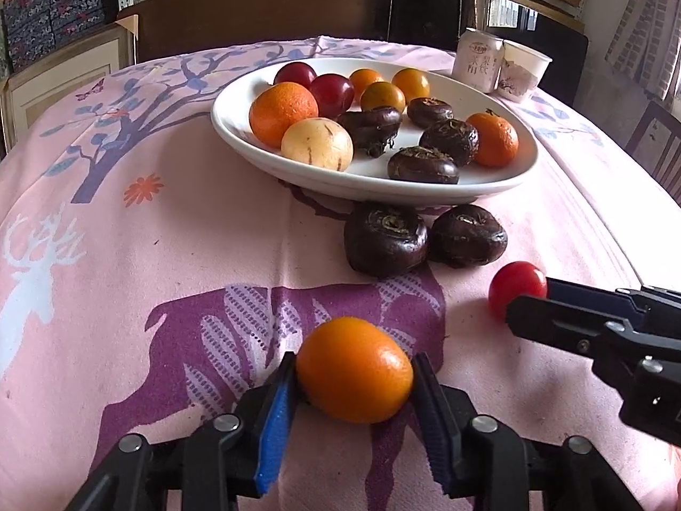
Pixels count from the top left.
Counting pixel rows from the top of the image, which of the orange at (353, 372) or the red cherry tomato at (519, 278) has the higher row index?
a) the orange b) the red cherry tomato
a
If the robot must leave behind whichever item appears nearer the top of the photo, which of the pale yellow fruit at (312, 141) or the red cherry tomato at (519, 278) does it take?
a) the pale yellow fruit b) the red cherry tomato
b
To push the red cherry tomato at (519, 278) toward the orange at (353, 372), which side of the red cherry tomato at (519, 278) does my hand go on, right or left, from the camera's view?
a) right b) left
a
